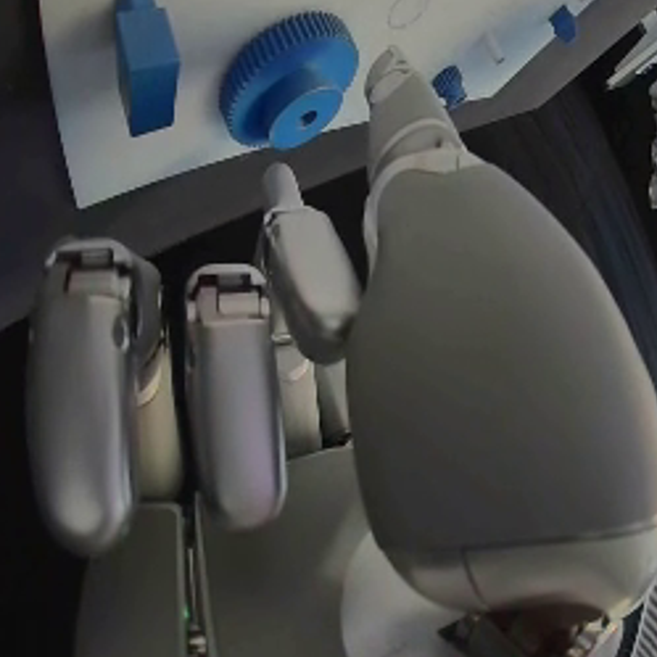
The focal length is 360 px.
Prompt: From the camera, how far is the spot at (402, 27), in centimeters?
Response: 14.1cm from the camera.

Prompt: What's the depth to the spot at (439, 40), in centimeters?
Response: I'd say 16.8cm.

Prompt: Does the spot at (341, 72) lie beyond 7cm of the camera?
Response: Yes.

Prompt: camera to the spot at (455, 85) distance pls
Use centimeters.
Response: It's about 20.8cm away.

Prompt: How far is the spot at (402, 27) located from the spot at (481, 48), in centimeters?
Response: About 10.9cm, straight-line.

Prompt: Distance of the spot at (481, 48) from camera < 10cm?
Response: No.

